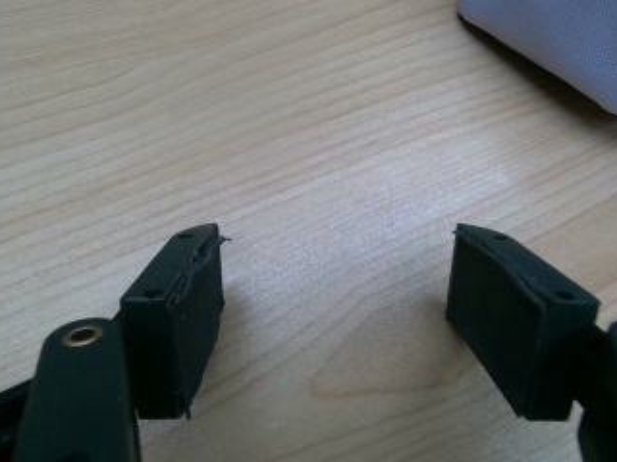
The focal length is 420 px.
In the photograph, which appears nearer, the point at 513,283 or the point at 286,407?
the point at 513,283

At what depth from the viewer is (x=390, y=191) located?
0.415ft

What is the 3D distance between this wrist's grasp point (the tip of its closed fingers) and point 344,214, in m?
0.015

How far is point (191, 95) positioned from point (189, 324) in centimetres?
10.0

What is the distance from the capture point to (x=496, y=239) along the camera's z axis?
83mm

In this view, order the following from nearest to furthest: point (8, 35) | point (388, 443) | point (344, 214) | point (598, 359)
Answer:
point (598, 359), point (388, 443), point (344, 214), point (8, 35)

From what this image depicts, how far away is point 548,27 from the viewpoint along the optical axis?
0.135 meters

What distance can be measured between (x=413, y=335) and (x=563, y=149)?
83 millimetres

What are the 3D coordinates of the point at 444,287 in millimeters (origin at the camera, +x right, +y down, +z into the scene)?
(36, 15, 111)

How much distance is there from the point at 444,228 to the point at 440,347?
0.114 ft

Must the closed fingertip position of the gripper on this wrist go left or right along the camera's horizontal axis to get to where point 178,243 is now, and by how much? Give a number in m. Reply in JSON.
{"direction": "left", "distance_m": 0.031}

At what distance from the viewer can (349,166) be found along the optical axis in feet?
0.429

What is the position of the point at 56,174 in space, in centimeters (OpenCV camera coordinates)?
(-7.8, -1.8, 12.7)

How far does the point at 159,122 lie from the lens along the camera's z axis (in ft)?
0.454

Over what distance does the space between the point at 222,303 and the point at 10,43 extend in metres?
0.142

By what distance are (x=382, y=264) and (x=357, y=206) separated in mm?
19

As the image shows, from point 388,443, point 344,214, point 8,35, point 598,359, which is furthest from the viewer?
point 8,35

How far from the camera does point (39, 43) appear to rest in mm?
158

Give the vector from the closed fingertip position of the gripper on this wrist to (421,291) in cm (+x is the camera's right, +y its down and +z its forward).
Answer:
(2.3, 0.8, -0.4)

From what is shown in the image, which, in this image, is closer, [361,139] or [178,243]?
[178,243]

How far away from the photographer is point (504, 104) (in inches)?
5.74

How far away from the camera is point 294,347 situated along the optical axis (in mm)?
102

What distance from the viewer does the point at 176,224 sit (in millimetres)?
119

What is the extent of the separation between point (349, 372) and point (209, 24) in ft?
0.471

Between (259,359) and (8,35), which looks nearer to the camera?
(259,359)

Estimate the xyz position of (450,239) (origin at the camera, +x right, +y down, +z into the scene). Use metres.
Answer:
(0.040, 0.002, 0.118)

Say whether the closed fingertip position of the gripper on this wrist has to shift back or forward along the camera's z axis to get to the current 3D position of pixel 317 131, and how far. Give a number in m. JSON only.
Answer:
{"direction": "forward", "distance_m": 0.024}
